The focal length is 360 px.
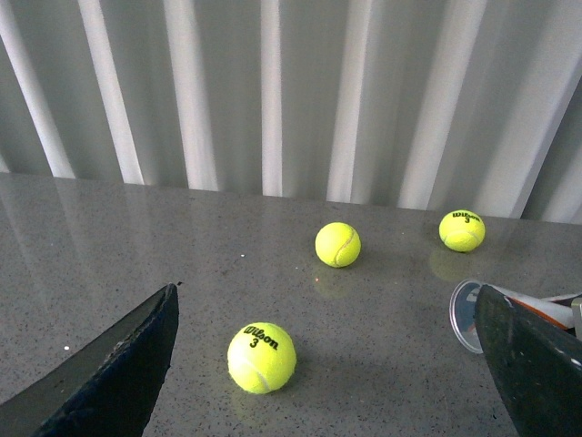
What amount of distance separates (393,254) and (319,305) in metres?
0.18

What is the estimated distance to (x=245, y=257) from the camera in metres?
0.56

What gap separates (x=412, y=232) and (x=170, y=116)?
1.660 feet

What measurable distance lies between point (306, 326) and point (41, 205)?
1.834 feet

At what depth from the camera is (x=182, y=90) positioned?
0.65 metres

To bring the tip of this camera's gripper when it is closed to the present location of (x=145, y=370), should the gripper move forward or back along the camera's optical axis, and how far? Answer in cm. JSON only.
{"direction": "back", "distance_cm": 2.1}

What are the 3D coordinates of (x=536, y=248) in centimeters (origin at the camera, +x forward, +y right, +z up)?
(62.0, 42.5, -4.3)

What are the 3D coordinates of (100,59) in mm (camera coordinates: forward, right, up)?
(628, -332, 287)

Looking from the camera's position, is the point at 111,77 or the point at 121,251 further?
the point at 111,77

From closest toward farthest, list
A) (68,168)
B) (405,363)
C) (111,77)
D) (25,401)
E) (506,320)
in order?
(25,401) < (506,320) < (405,363) < (111,77) < (68,168)

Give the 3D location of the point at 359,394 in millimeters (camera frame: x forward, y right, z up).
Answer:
(370, 71, -175)

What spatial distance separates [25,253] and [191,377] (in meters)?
0.36

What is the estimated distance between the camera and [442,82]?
0.59 meters

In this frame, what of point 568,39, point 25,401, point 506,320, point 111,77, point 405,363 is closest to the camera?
point 25,401

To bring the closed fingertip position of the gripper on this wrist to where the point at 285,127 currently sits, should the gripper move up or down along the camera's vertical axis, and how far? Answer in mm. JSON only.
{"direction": "up", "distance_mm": 196}

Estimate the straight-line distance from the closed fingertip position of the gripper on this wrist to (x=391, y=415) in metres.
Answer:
0.31

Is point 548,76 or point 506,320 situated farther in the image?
point 548,76

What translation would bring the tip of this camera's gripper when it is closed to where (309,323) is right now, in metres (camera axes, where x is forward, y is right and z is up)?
(0.349, 0.015, -0.102)

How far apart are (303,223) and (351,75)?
10.41 inches

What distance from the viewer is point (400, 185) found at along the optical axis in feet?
2.35

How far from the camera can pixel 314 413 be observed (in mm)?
350

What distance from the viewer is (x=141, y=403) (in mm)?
80

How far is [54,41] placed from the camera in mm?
649

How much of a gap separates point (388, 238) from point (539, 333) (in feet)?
1.84

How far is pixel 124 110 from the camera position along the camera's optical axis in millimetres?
672

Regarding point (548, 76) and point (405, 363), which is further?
point (548, 76)

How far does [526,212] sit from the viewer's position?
718mm
